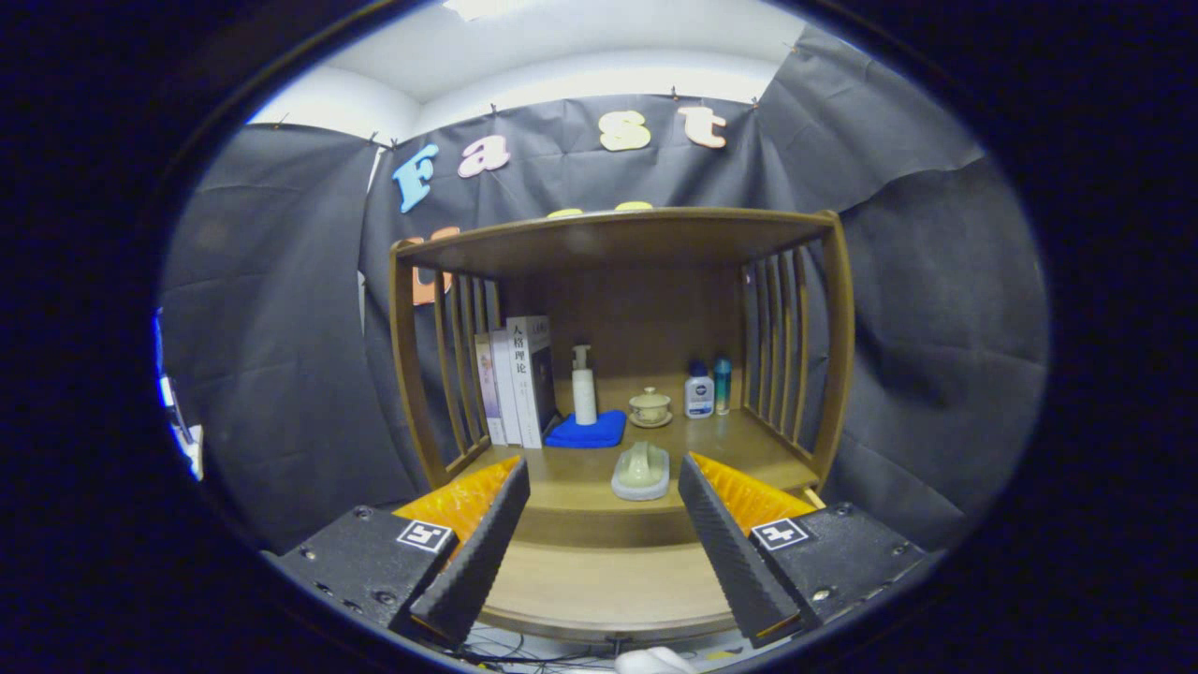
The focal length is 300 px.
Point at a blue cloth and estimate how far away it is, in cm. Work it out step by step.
Position in the image: (592, 436)
Edge pixels: (548, 434), (624, 427)
Size in pixels = sqrt((624 - 548)^2 + (434 - 427)^2) = 76 px
True size ≈ 14.5 cm
Distance from the camera = focal length * true size / size in pixels = 300 * 14.5 / 76 = 57.2 cm
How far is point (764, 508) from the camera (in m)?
0.083
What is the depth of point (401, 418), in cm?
96.7
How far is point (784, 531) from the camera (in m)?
0.061
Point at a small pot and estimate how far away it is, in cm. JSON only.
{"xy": [650, 403], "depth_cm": 57.5}
